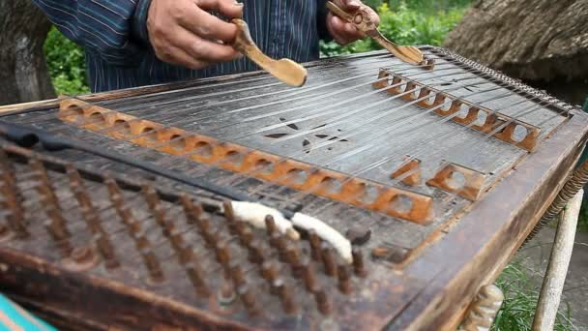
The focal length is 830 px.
(1) What's the camera's distance to the star-shaped sound hole at (310, 136)? Measure in cm. Tell me briefly.
Solution: 82.6cm, roughly.
(2) Camera-wise, the tuning pin at (105, 250) or pixel (346, 188), which is closer? Answer in a sentence.
Solution: Pretty sure it's the tuning pin at (105, 250).
(3) Estimate how far from the lens pixel (211, 280) is. Measure in cm. Answer in a sentence.
Solution: The camera is 54.6cm from pixel (211, 280).
(4) Not the pixel distance, the real one: how far is the star-shaped sound hole at (310, 136) from the tuning pin at (105, 250)? Measure in cm. Answer in a sentence.
Solution: I'd say 32.1cm.
(5) Range to pixel (420, 239)? Measure in cm. Tell me briefly.
Solution: Maybe 62.9cm.
(6) Depth reading at pixel (88, 118)? Measure in cm. Answer in a sentence.
Solution: I'd estimate 77.9cm.
(7) Quick check: how far is pixel (211, 280) from pixel (420, 239)? Measure in cm. Tell me briefly.
Solution: Around 17.3cm, point to point.
(8) Measure the straight-line distance from pixel (346, 188) to pixel (88, 118). Measure in cm. Tell me briefly.
Solution: Straight line: 26.2cm.
